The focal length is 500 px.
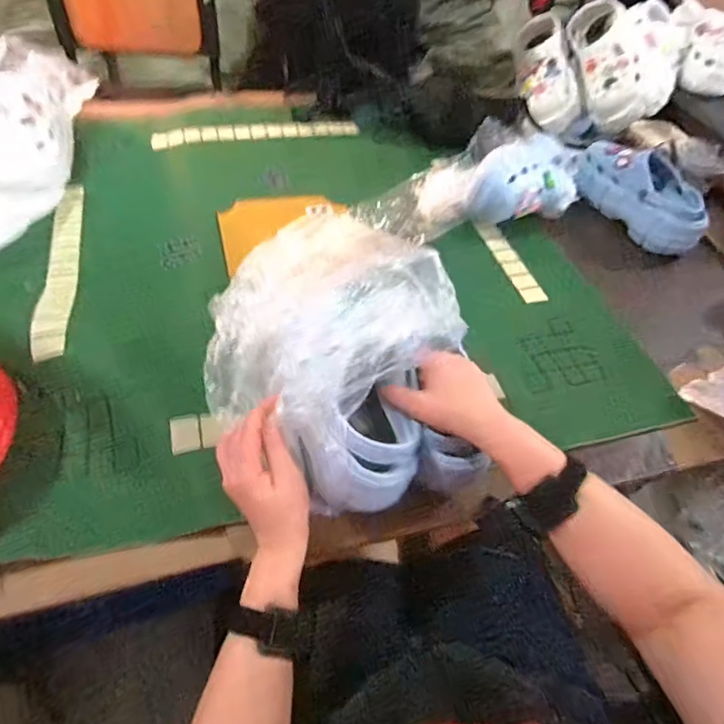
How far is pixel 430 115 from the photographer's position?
1020 mm

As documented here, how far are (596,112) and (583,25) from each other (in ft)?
0.709

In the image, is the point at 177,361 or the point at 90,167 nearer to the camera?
the point at 177,361

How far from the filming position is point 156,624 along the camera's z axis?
106.1 cm

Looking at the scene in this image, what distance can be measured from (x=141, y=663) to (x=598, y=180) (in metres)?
1.312

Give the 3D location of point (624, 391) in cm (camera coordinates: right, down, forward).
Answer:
(36.0, 4.1, 68.6)

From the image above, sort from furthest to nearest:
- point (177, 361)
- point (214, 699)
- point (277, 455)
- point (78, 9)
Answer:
point (78, 9)
point (177, 361)
point (277, 455)
point (214, 699)

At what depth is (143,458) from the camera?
54.5 centimetres

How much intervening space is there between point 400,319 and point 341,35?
0.817 meters

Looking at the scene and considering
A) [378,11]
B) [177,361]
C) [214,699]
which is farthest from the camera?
[378,11]

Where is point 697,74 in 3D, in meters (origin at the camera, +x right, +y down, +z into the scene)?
(0.738, -0.633, 1.103)

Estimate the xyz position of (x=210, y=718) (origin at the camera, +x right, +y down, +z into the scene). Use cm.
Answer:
(-11.1, 26.1, 36.7)

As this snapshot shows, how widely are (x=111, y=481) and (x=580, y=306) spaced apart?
0.664 m

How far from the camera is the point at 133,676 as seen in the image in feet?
3.291

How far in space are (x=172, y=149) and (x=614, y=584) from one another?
980mm

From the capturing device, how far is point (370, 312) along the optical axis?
486 mm

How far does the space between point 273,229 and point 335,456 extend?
18.80 inches

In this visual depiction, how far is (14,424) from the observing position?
0.553m

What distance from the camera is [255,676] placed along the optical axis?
393 millimetres

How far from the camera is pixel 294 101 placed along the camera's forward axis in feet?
3.438

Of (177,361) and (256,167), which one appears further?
(256,167)

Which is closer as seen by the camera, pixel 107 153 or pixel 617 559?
pixel 617 559

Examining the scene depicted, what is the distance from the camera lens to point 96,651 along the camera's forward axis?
983mm
